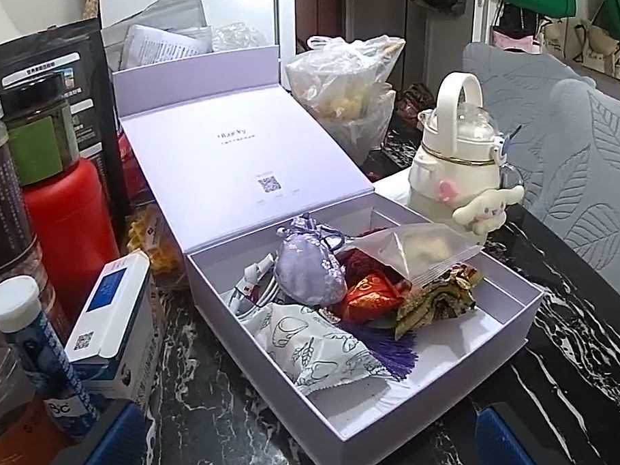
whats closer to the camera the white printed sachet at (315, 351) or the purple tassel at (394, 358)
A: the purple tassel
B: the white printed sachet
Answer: B
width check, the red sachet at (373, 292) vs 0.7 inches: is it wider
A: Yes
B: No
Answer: A
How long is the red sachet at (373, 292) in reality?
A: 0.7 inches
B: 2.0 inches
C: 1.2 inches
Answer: B
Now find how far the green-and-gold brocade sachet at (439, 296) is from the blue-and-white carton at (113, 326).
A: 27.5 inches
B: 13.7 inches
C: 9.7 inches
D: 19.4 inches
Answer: C
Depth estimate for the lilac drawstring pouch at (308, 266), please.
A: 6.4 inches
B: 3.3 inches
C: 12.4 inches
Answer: C
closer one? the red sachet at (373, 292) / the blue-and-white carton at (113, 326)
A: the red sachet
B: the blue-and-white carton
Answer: B
